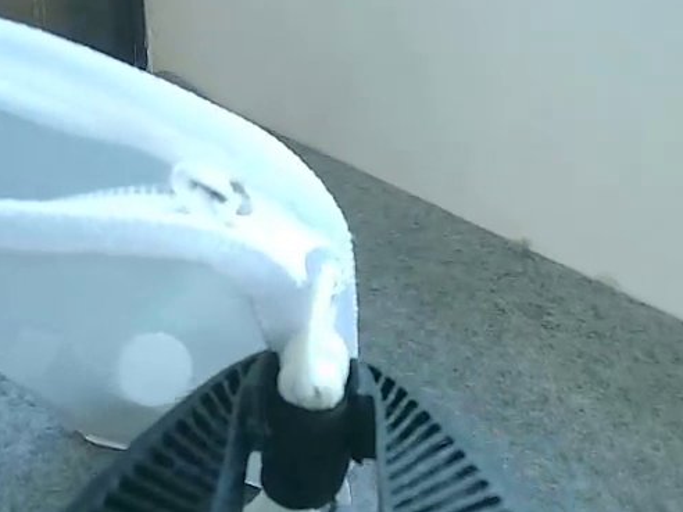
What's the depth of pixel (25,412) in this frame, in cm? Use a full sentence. The z-distance from the camera to pixel (25,412) is 28.8 cm.
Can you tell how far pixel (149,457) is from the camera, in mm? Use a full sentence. Along the camera's viewing axis, pixel (149,457) is 94 mm out.
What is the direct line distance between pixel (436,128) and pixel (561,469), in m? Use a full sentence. Between pixel (436,128) and pixel (561,469), the distance is 0.283 m.
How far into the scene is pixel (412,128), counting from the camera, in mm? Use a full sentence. Pixel (412,128) is at a depth of 505 mm.
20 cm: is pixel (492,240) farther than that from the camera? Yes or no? yes
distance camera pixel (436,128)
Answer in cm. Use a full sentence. Pixel (436,128) sits 49.0 cm from the camera.
